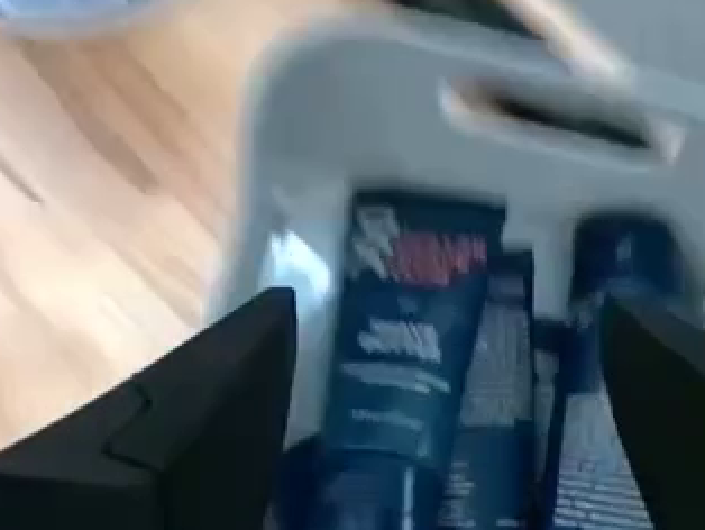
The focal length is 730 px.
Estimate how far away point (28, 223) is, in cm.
21.0
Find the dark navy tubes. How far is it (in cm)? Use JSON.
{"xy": [414, 360], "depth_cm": 16.3}
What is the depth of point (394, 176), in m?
0.210
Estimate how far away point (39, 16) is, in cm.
21.4
